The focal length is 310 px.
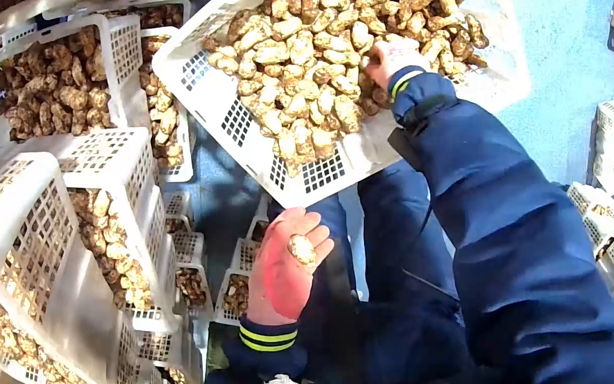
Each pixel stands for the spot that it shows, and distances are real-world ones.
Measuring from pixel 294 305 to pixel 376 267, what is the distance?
0.281 m

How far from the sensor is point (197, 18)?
340 millimetres

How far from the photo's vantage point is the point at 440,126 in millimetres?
316

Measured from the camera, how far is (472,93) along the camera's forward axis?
48.4 cm

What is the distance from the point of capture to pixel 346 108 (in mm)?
511

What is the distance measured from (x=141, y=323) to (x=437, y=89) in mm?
603

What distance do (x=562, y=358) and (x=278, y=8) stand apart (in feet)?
1.769

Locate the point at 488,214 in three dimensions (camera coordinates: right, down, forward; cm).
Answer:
(16.9, 1.7, 25.8)

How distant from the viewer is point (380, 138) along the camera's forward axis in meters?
0.520

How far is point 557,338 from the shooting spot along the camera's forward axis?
15.0 centimetres

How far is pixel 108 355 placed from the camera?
1.104 ft

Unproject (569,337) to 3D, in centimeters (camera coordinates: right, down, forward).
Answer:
(18.4, 9.6, 14.3)

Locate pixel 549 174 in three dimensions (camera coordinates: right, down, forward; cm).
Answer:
(110.5, -11.7, 112.2)

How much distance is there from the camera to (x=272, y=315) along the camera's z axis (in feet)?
1.064

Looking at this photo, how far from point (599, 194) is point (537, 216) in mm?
1308

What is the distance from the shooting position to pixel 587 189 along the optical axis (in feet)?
3.054

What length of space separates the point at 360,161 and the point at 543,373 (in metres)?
0.416

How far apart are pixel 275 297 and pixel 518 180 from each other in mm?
278
